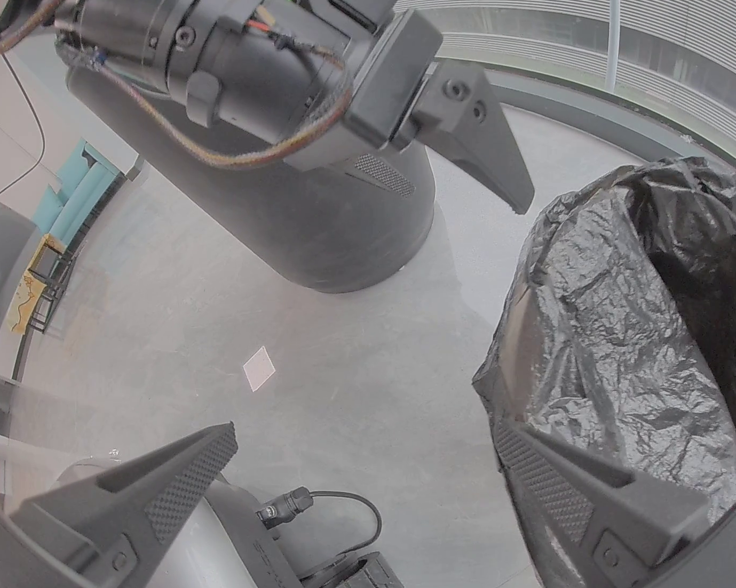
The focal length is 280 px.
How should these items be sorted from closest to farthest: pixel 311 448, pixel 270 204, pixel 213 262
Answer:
pixel 270 204
pixel 311 448
pixel 213 262

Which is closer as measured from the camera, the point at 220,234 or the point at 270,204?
the point at 270,204

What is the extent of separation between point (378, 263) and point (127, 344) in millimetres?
863

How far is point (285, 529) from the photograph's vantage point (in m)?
0.313

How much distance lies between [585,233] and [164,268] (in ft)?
3.321

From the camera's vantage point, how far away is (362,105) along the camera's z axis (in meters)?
0.074

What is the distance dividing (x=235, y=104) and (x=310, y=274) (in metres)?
0.288

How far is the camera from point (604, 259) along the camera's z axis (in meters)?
0.109

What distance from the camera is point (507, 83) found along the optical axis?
48.2 cm

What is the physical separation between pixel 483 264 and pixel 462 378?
0.161 metres

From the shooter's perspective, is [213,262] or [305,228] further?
[213,262]

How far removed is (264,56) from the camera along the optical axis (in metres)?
0.075

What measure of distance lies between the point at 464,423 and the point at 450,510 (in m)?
0.104

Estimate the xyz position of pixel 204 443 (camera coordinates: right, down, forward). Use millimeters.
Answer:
(-51, 48, 73)

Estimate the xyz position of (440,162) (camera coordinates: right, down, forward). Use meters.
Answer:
(0.143, -0.255, 0.497)

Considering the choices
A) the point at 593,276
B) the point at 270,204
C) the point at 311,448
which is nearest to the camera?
the point at 593,276

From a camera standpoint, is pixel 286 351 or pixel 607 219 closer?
pixel 607 219

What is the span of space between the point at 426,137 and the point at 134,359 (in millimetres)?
922

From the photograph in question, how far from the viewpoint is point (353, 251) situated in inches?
13.44

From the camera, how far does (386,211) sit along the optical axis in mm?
315

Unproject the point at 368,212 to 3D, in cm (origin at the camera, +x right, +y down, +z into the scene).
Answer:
(0.0, -9.1, 30.2)

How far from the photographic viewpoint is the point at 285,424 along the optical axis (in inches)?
15.20

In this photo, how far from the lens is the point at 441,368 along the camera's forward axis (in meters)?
0.337
